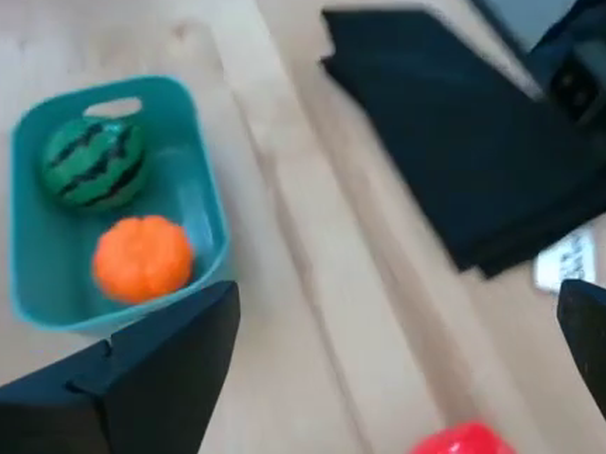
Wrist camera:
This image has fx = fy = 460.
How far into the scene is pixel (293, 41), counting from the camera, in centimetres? 38.7 cm
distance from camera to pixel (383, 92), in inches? 12.9 in
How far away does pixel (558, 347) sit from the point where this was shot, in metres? 0.244 m
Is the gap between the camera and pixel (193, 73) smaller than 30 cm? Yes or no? no
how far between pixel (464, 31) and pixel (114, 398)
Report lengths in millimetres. 400 mm
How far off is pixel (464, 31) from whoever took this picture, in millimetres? 376 mm
